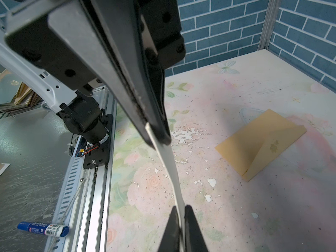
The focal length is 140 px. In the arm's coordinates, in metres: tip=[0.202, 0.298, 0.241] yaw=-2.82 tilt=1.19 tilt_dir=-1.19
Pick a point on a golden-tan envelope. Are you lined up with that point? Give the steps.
Golden-tan envelope: pixel (260, 142)
Spot straight below the gripper: (178, 213)
Offset right in the picture ≈ 0.192 m
Offset up in the picture ≈ 0.206 m
Picture right, in the arm's axes = (cos(yaw), sin(yaw)) = (cos(-2.82), sin(-2.82)) = (-0.949, -0.316)
Picture up, in the arm's axes = (-sin(yaw), cos(yaw)) = (0.316, -0.949)
Move = offset right · picture right + offset up · picture up = 0.192 · (-0.949, -0.316) + 0.206 · (0.316, -0.949) = (-0.117, -0.256) m
Goal = tip + move = (0.202, 0.298) + (-0.117, -0.256) = (0.085, 0.042) m
Length of the move = √((-0.117)² + (-0.256)²) = 0.281 m
Lined up (within 0.02 m)? 0.281 ≥ 0.02, so no
